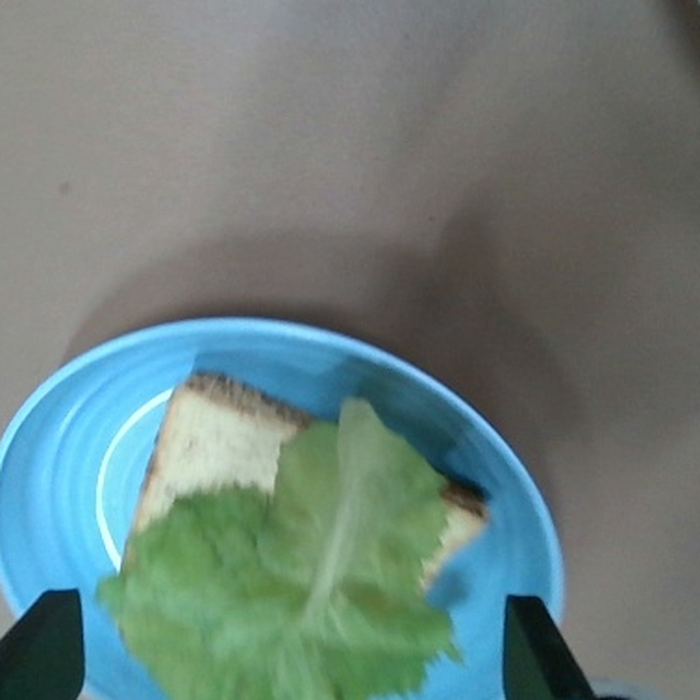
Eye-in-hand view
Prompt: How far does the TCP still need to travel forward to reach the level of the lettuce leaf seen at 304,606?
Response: Roughly 23 mm.

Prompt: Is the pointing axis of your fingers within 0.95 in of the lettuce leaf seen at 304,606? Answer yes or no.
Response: yes

